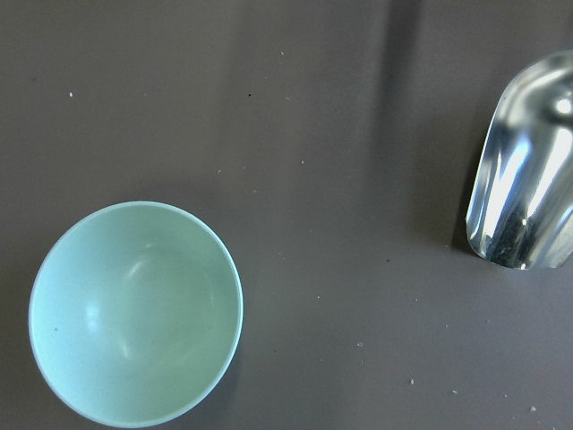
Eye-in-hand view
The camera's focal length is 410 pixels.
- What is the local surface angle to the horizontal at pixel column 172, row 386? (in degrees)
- 62°
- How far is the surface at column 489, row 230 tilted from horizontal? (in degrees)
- 13°
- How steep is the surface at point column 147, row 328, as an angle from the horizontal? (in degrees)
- 5°
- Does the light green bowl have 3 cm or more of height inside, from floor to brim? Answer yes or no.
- Yes
